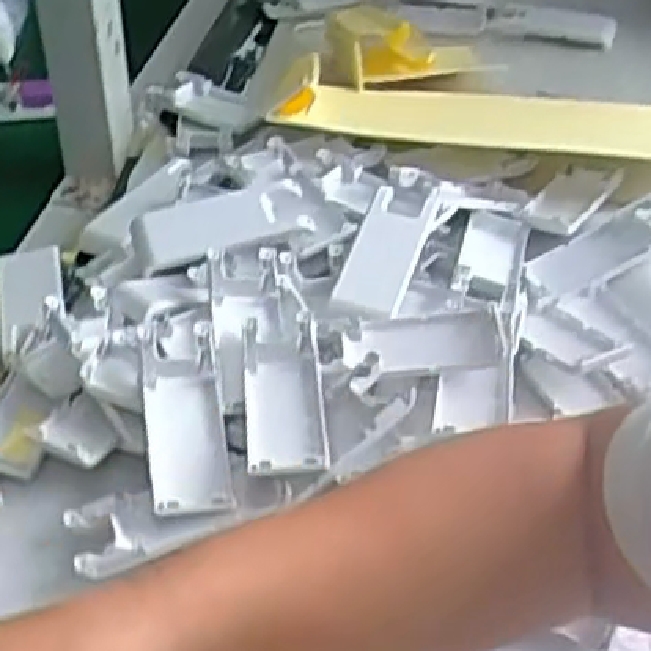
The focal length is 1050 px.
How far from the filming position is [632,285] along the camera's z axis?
2.105 ft

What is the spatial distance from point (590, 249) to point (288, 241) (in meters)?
0.191

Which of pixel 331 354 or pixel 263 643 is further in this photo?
pixel 331 354

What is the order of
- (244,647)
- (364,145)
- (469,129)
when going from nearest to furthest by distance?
(244,647) < (364,145) < (469,129)

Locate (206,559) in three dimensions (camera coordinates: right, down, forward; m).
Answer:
(-0.039, 0.076, 0.340)

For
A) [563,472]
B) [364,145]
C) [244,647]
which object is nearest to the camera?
[244,647]

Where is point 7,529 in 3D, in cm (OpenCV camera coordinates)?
(-15.7, 10.0, 50.8)

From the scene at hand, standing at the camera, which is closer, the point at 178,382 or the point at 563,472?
the point at 563,472

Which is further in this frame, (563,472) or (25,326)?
(25,326)

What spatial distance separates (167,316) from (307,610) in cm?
25.5

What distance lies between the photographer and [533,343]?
0.596 m

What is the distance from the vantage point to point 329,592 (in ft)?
1.151

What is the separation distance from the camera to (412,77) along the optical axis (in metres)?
0.805

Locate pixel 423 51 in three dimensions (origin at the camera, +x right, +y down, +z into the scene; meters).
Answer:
(0.071, -0.200, 0.785)

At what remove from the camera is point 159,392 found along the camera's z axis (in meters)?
0.532

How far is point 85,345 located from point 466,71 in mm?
397

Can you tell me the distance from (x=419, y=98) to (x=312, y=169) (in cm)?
14.4

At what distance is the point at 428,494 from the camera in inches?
14.57

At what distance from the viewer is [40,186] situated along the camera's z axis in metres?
0.824

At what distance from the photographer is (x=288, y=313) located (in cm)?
57.6

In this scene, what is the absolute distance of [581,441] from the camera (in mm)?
402

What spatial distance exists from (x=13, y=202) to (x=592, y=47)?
49.4 cm

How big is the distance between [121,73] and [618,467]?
476mm
